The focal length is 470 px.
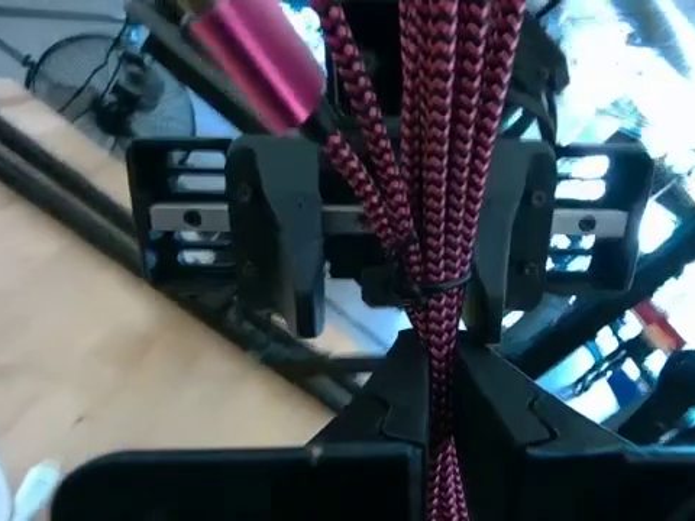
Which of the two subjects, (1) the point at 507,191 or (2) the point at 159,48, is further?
(2) the point at 159,48

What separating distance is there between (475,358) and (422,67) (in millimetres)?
53

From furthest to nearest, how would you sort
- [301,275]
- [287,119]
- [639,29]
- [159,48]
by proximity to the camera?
[639,29] → [159,48] → [301,275] → [287,119]

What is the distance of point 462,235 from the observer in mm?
92

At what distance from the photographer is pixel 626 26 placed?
348.2 centimetres

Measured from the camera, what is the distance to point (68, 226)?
22.37 inches

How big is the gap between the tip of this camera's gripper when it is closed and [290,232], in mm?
53

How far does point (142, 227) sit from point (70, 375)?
34.3cm

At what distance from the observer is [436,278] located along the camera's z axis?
0.093 m

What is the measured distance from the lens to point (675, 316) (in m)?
4.263

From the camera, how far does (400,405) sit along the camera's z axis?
0.069m

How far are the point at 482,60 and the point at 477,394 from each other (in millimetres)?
57

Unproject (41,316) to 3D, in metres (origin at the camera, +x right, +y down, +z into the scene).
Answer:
(-0.290, 0.053, 0.470)

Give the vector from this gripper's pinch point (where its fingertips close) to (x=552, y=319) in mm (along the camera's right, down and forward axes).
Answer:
(237, 53, 457)

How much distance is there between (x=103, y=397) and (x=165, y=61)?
62.0cm

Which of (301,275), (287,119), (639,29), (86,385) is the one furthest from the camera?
(639,29)

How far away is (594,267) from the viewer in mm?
182

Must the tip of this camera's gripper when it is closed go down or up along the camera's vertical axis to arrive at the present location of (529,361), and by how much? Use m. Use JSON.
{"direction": "down", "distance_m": 0.109}

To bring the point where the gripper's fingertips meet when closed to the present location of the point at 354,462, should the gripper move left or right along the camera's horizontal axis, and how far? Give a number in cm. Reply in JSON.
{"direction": "left", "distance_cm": 2.0}

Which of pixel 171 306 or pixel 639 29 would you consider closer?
pixel 171 306

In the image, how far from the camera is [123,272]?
57.8 cm

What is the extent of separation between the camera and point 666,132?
11.776 feet

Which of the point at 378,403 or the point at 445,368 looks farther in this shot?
the point at 445,368

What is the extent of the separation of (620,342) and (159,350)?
14.735 ft

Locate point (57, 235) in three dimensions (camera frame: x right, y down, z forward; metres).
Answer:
(-0.322, -0.028, 0.551)

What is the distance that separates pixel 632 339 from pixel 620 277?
461.1 cm

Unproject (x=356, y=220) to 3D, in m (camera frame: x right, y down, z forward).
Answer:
(0.004, -0.015, 0.174)
